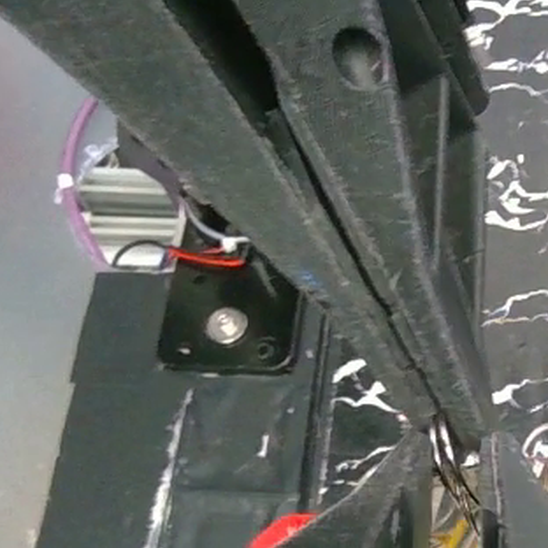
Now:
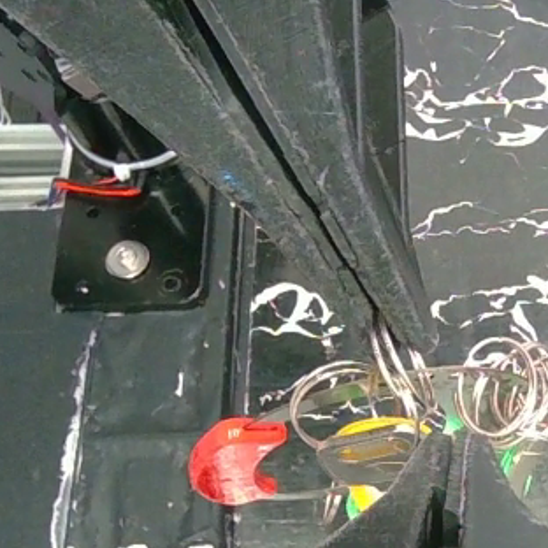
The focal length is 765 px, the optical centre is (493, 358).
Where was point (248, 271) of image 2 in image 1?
[334, 342]
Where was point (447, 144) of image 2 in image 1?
[528, 234]
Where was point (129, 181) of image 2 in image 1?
[234, 253]
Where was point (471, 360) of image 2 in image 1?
[529, 447]
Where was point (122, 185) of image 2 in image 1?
[227, 256]
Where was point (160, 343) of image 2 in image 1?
[250, 405]
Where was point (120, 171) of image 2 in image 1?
[227, 243]
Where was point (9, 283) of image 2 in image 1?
[120, 340]
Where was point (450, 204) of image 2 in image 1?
[529, 291]
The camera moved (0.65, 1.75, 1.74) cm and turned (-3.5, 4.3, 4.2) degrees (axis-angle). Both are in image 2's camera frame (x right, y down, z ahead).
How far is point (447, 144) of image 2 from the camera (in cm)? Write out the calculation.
Same point in image 1: (528, 234)
Lens distortion: small
With the camera's turn undone = (528, 234) rotated by (3.5, -4.3, -4.2) degrees = (460, 185)
Parallax in y = 185 − 144 = 41 px
Pixels from centre = 185 − 358 = -173 px
Depth = (focal length × move down − pixels from centre × move ahead) ÷ parallax = (765 × 1.75 − (-173) × 1.74) ÷ 41 = (1338.75 − (-301.02)) ÷ 41 = 1639.77 ÷ 41 = 40.0 cm
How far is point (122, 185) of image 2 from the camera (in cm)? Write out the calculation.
Same point in image 1: (227, 256)
Lens distortion: small
With the camera's turn undone = (227, 256) rotated by (3.5, -4.3, -4.2) degrees = (149, 227)
Parallax in y = 227 − 185 = 42 px
Pixels from centre = 227 − 358 = -131 px
Depth = (focal length × move down − pixels from centre × move ahead) ÷ parallax = (765 × 1.75 − (-131) × 1.74) ÷ 42 = (1338.75 − (-227.94)) ÷ 42 = 1566.69 ÷ 42 = 37.3 cm
